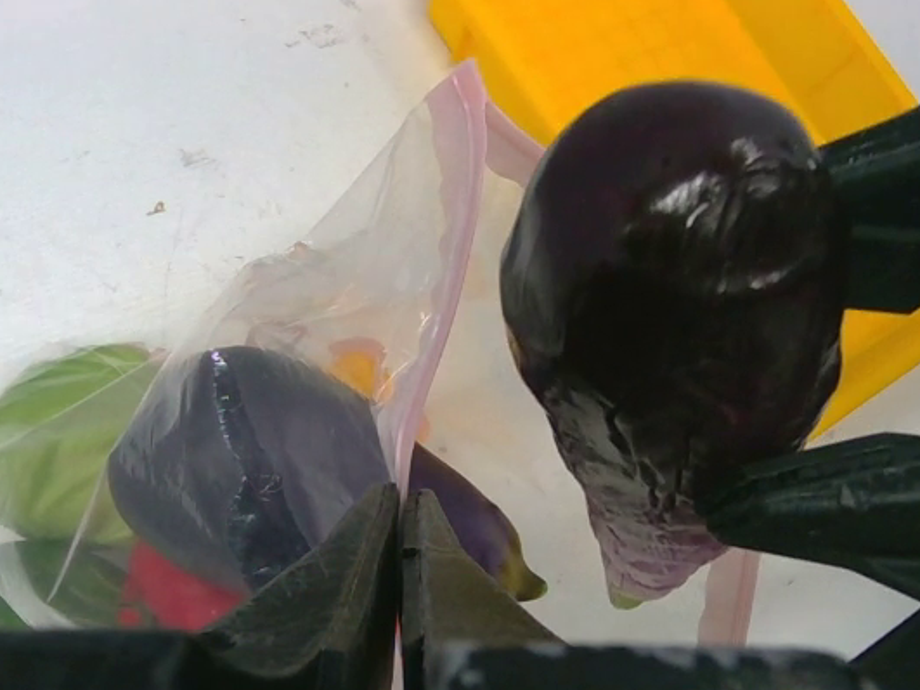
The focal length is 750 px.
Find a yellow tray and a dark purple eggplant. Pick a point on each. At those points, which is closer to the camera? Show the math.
Yellow tray: at (563, 44), depth ≈ 50.8 cm
Dark purple eggplant: at (674, 252), depth ≈ 7.5 cm
Comparison: 7.5 < 50.8
Closer: dark purple eggplant
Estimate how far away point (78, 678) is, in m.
0.031
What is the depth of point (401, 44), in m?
0.484
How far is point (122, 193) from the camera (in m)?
0.421
